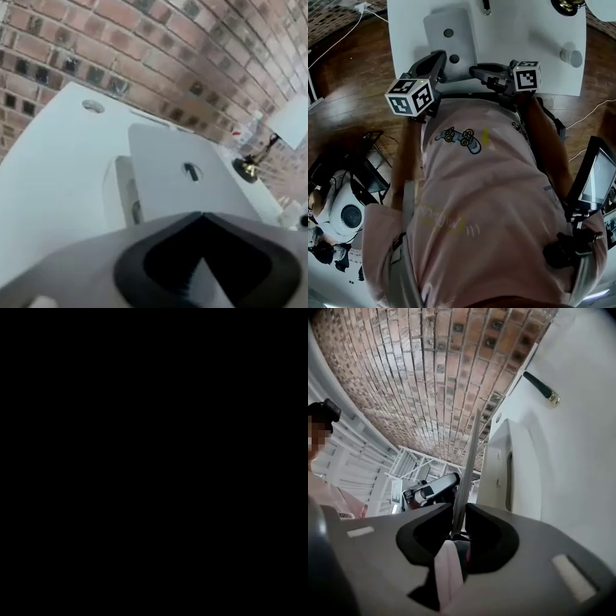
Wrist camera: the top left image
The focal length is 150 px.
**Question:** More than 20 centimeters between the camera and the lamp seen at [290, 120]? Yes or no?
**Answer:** Yes

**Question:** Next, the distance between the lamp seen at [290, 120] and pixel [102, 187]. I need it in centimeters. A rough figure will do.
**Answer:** They're about 54 centimeters apart.

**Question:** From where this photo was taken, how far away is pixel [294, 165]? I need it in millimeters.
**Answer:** Around 941 millimeters.

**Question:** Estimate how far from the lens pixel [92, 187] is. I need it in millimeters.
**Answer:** Close to 222 millimeters.

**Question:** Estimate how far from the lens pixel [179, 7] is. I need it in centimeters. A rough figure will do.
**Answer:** Roughly 29 centimeters from the viewpoint.

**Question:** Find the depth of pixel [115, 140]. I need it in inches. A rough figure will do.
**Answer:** 13 inches or so.

